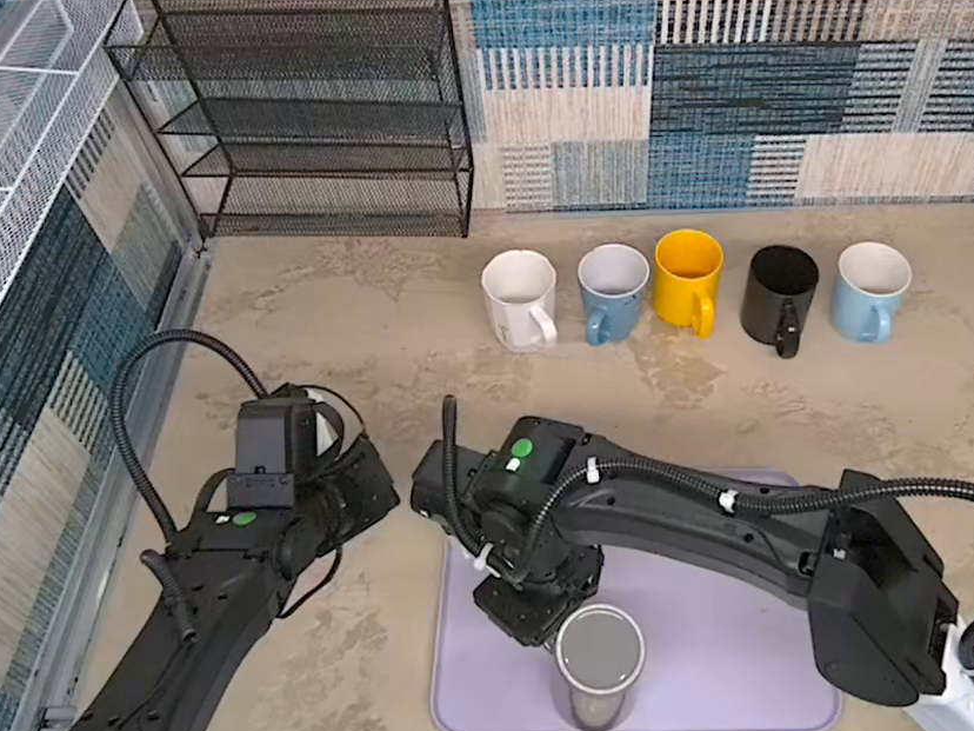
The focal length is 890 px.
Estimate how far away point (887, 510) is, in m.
0.545
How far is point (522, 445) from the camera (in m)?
0.630
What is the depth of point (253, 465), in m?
0.666
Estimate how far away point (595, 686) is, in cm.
72.9
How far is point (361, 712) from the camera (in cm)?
83.3
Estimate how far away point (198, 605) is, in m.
0.540
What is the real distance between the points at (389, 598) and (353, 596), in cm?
3.9
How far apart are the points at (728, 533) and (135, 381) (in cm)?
88.3
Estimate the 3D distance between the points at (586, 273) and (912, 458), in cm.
42.3
